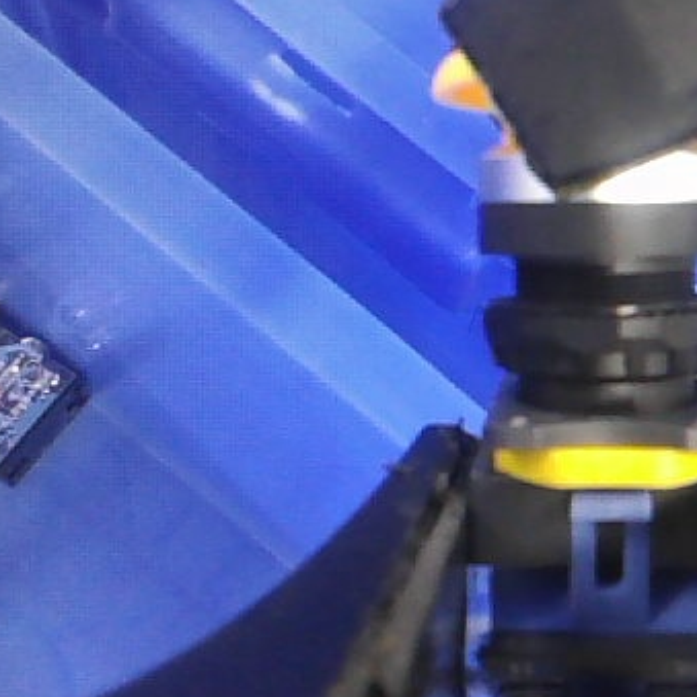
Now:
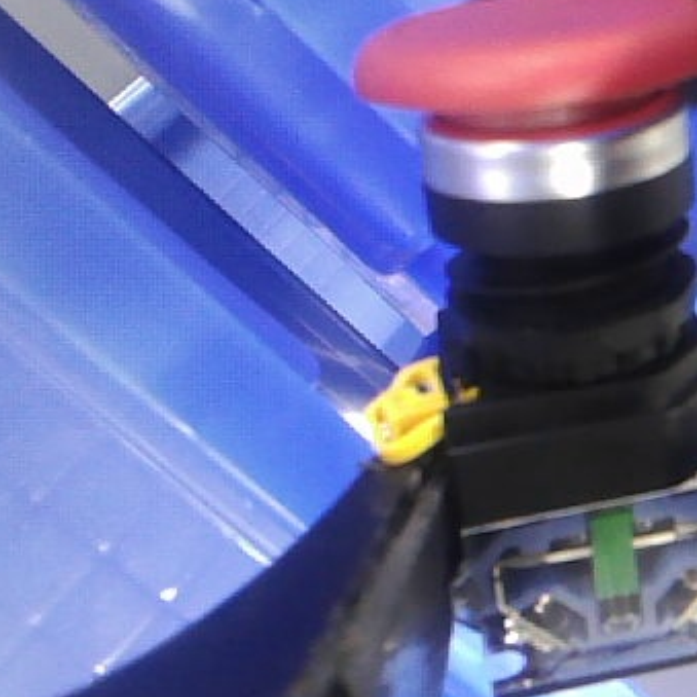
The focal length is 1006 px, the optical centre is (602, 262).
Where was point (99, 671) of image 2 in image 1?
out of view
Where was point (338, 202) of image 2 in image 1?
[413, 245]
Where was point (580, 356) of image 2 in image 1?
moved
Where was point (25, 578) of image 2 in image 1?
hidden
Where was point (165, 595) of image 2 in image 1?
hidden
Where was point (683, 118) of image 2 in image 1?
moved
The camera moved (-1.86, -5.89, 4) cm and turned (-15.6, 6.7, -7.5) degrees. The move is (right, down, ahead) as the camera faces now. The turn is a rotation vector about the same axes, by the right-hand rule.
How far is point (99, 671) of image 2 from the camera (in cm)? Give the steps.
In image 1: out of view, so can't triangulate
Depth by eye: about 26.2 cm
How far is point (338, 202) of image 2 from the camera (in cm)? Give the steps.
In image 1: (413, 245)
Lens distortion: small
With the camera's turn undone = (413, 245) rotated by (15.6, -6.7, 7.5) degrees = (298, -77)
Shift in y = -77 - 202 = -279 px
Pixels from centre = -77 - 262 = -339 px
Depth = (focal length * move down - pixels from centre * move ahead) / shift = (1006 * (-5.89) - (-339) * 4) / (-279) = (-5925.34 - (-1356)) / (-279) = -4569.34 / (-279) = 16.4 cm
